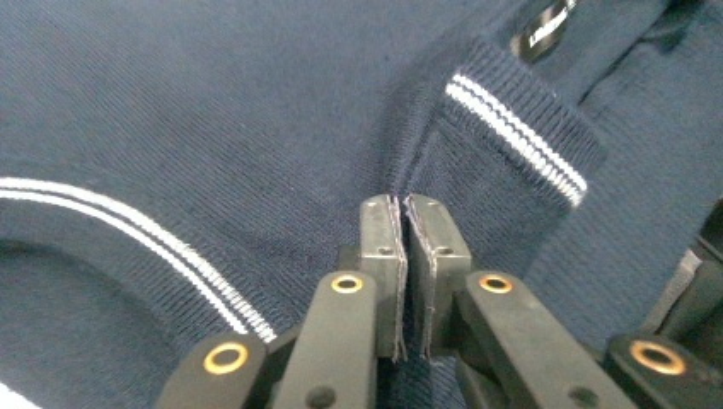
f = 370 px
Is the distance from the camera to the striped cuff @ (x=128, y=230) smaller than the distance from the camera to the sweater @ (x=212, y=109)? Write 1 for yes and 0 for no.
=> 1
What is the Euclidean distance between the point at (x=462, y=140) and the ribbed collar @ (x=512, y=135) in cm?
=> Approximately 1.6 centimeters.
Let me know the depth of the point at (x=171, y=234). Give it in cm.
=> Approximately 12.2 centimeters.
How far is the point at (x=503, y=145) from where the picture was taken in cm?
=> Approximately 12.6 centimeters.
